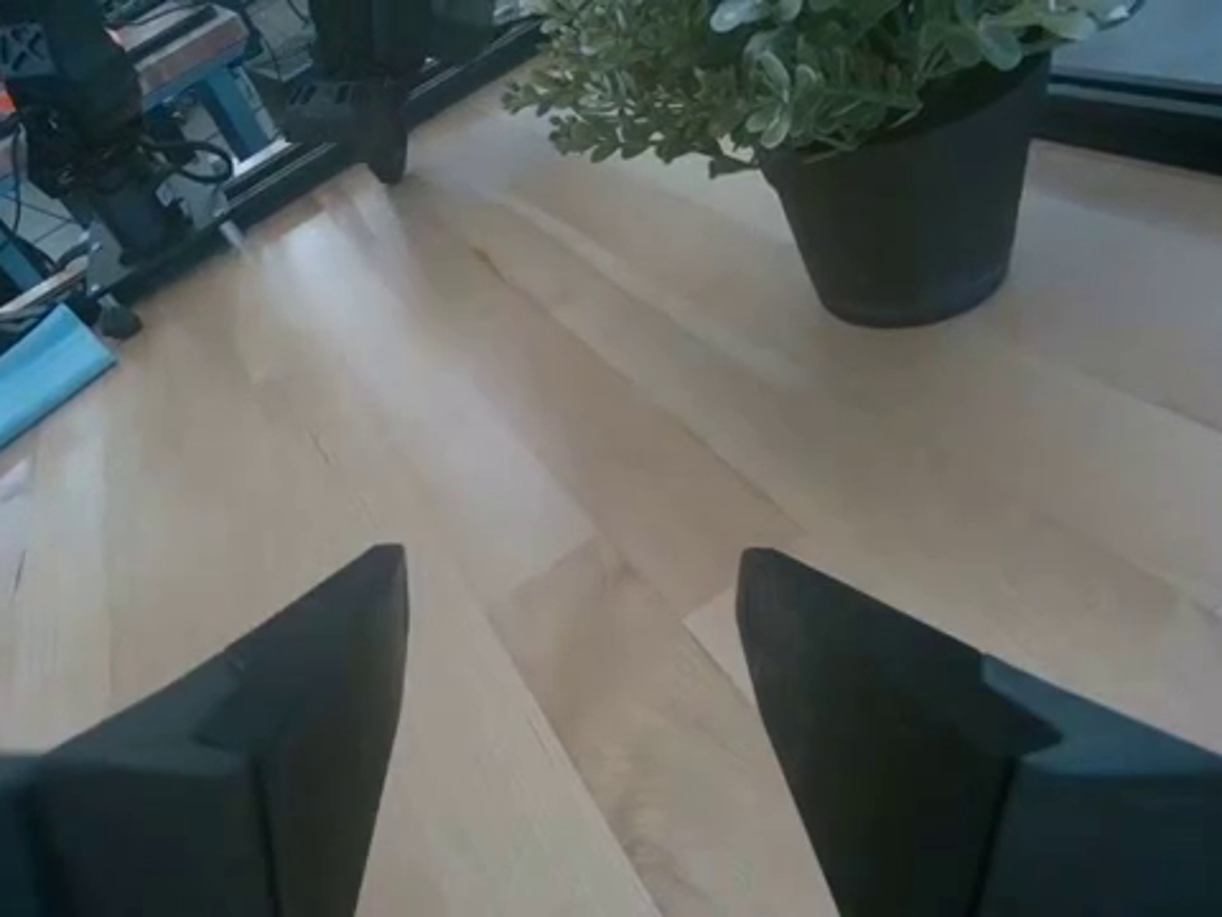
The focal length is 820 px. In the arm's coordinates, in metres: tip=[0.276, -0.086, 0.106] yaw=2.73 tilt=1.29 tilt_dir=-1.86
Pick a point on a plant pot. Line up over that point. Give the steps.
Plant pot: at (907, 194)
Spot straight below the gripper: below the image
Offset right in the image ≈ 0.096 m
Offset up in the image ≈ 0.158 m
Image right, in the arm's axes = (cos(yaw), sin(yaw)) = (cos(2.73), sin(2.73)) = (-0.916, 0.400)
Image up, in the arm's axes = (-sin(yaw), cos(yaw)) = (-0.400, -0.916)
Move = offset right × image right + offset up × image up = 0.096 × (-0.916, 0.400) + 0.158 × (-0.400, -0.916) = (-0.151, -0.106) m
New position = tip + move = (0.276, -0.086) + (-0.151, -0.106) = (0.125, -0.192) m
Distance to move = √((-0.151)² + (-0.106)²) = 0.184 m
Lined up to begin with (within 0.02 m)? 0.184 ≥ 0.02, so no
